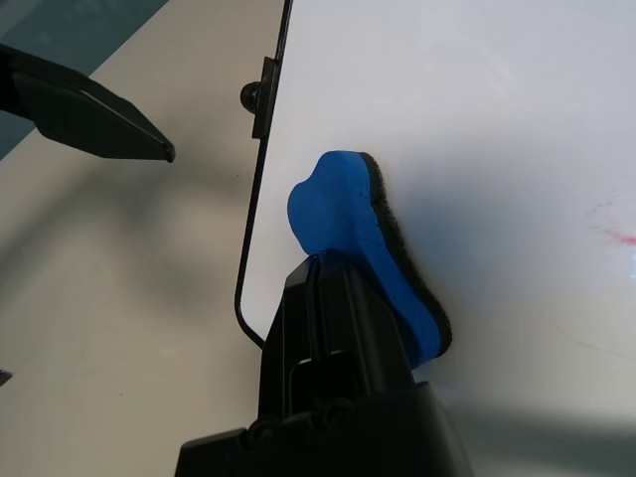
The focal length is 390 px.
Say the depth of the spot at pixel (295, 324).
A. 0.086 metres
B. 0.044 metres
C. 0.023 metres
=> A
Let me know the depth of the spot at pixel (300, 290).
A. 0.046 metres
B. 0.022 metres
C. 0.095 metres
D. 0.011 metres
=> C
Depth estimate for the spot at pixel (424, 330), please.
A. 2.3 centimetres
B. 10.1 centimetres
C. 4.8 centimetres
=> B
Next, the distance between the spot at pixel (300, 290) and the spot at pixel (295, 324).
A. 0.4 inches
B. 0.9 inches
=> A
